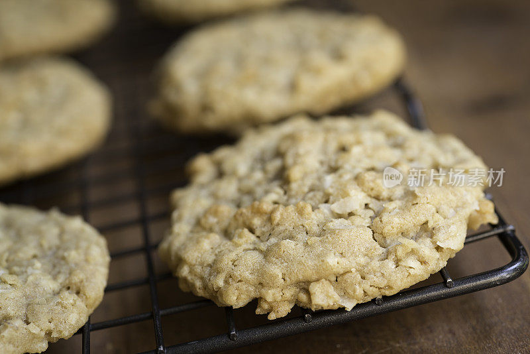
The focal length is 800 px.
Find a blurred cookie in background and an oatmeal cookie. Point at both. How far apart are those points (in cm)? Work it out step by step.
Blurred cookie in background: at (275, 68), depth: about 24.3 cm
Oatmeal cookie: at (318, 214), depth: about 18.4 cm
Offset across the image: about 4.3 cm
Depth offset = 24.3 - 18.4 = 5.9 cm
Distance = sqrt(offset across the image^2 + depth offset^2) = sqrt(4.3^2 + 5.9^2) = 7.3 cm
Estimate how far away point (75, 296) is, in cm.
17.8
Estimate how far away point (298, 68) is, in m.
0.242
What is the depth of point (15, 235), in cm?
19.8
